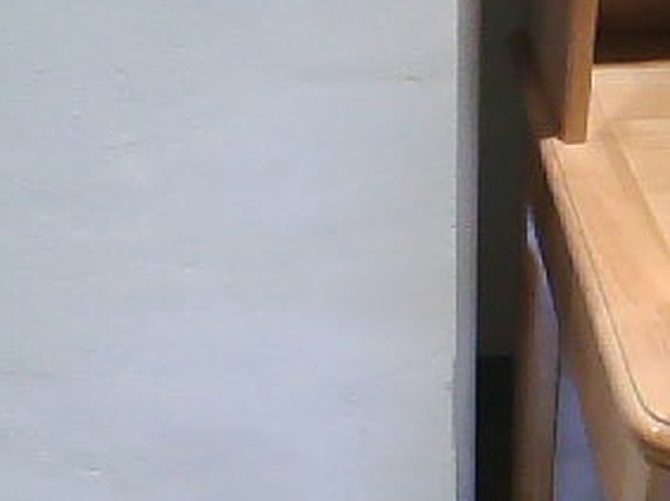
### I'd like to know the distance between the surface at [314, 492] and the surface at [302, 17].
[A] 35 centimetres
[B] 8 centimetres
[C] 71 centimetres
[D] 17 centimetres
A

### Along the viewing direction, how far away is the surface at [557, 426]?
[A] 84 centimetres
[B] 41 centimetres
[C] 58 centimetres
A

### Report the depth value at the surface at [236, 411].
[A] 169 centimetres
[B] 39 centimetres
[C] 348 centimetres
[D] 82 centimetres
D

